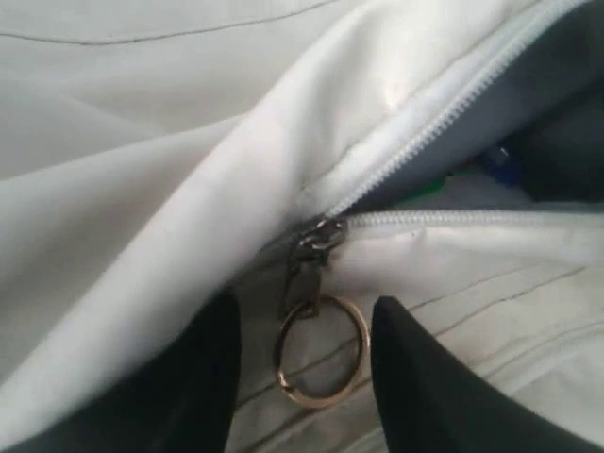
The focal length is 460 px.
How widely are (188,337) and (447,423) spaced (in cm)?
5.1

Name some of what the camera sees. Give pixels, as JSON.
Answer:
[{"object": "zip slider", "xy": [316, 237]}, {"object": "key tags", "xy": [500, 160]}]

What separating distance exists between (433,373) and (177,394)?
43mm

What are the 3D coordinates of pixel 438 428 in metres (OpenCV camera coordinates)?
(0.020, 0.032, 0.067)

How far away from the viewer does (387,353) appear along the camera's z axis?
0.101 metres

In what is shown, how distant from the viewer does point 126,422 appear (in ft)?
0.217

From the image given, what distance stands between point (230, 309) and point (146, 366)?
0.028 m

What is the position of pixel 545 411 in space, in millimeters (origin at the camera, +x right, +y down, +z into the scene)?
(83, 70, 159)

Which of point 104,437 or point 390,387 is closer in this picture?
point 104,437

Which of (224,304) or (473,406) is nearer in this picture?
(473,406)

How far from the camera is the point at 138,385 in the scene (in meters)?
0.077

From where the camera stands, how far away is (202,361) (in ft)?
0.278

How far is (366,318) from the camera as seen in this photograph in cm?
15.1

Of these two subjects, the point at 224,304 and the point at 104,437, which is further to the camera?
the point at 224,304

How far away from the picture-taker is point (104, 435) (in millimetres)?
63

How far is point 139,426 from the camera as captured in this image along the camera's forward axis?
0.065 metres

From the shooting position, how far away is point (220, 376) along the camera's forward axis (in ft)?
0.310
